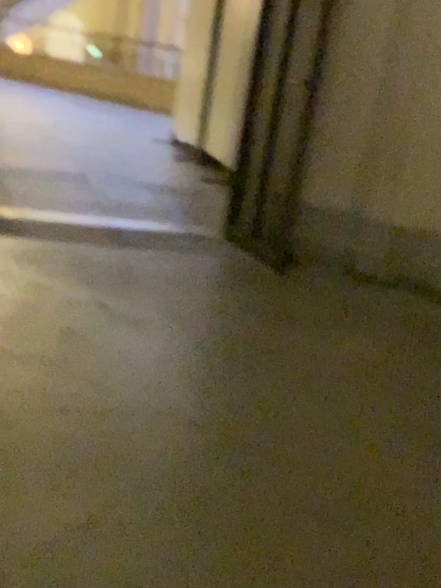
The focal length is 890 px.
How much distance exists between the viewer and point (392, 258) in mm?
4937

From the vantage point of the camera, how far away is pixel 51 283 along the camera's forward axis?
4.07m

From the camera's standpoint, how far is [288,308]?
4.27 metres

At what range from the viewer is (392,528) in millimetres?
2433

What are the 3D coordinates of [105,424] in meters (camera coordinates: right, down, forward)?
(-0.36, 0.40, 2.75)

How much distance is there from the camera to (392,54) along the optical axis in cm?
481

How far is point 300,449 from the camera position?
111 inches

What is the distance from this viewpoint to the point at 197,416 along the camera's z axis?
2934 millimetres

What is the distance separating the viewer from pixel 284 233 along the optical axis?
16.4 feet

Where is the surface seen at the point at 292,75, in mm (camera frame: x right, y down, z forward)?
(394, -1196, 4880)

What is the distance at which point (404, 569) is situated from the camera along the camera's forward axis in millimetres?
2246

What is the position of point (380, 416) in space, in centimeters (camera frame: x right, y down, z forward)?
(56, 43, 317)
